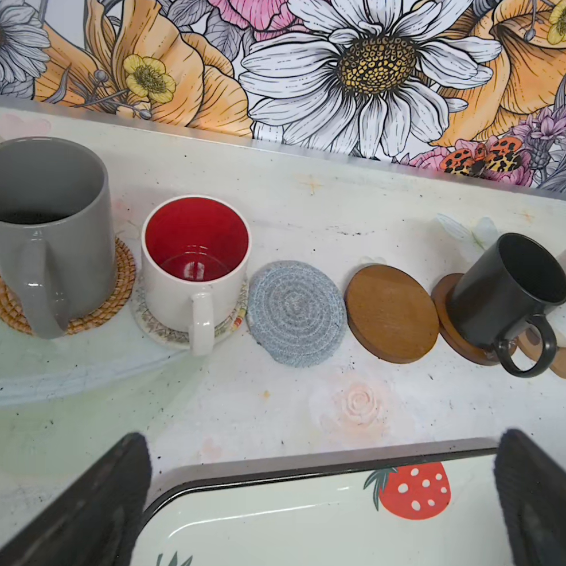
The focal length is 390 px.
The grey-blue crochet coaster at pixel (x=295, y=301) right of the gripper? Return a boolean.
False
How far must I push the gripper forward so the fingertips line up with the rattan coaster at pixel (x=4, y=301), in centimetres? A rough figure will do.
Close to 20 cm.
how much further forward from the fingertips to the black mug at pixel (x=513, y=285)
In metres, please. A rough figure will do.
Roughly 0.24 m.
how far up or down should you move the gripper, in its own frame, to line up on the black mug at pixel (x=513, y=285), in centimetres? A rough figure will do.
Go 11 cm down.
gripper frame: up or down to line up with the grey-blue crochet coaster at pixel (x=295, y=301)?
You'd move down.
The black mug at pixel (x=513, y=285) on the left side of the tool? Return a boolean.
False
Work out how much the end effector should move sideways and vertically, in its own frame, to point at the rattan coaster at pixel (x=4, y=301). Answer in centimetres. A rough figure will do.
It's 25 cm left and 10 cm down.
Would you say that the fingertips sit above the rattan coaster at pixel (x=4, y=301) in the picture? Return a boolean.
False.
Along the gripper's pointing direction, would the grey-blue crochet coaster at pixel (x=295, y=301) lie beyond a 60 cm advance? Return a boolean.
False
